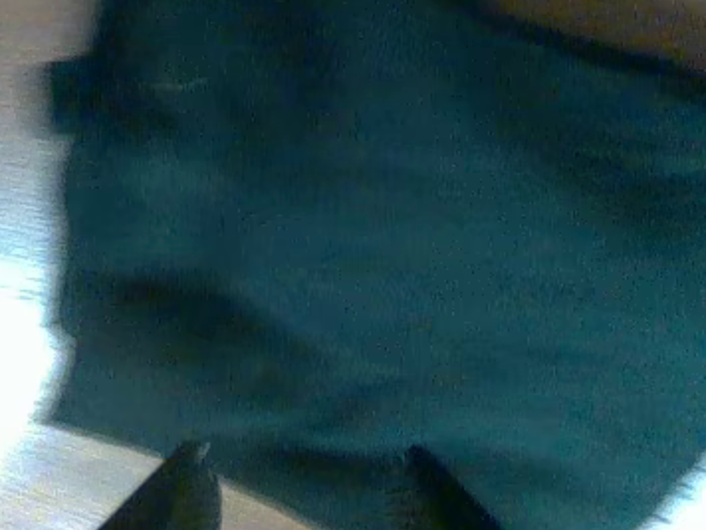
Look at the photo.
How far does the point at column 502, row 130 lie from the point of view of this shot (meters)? Approximately 0.163 meters.
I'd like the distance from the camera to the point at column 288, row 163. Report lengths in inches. Looks like 7.0 inches.
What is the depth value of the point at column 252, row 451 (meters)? 0.210 meters, roughly.
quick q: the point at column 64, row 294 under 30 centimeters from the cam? yep
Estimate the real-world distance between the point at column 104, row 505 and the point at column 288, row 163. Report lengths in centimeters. About 15.9 centimeters apart.
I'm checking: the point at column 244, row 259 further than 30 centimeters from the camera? nope
